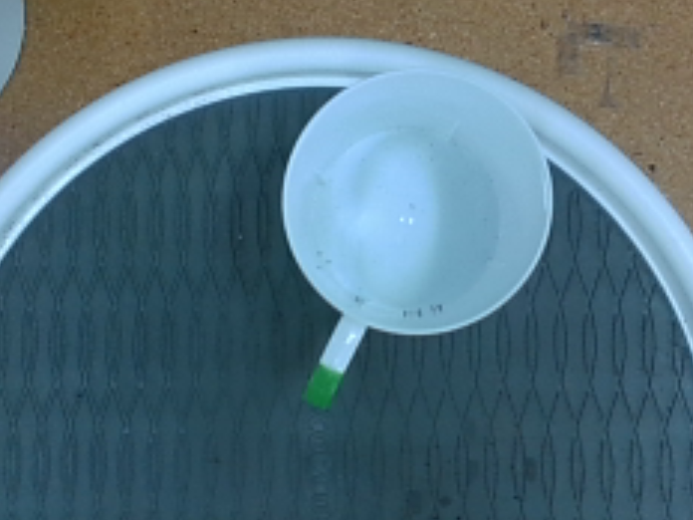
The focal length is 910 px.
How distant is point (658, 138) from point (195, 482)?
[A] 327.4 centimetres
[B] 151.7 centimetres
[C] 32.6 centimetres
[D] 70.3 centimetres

C

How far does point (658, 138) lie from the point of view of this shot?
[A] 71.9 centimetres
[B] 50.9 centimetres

B

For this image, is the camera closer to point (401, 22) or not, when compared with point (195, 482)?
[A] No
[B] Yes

A

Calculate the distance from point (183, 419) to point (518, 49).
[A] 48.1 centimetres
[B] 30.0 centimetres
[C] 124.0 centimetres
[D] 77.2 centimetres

B

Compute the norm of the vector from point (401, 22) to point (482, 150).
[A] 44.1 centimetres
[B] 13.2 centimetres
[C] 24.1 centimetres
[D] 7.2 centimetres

C

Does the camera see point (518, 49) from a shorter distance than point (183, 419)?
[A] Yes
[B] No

B

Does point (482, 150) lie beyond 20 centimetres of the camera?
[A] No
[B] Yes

B

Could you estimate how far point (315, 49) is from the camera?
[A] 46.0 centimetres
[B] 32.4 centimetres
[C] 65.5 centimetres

B

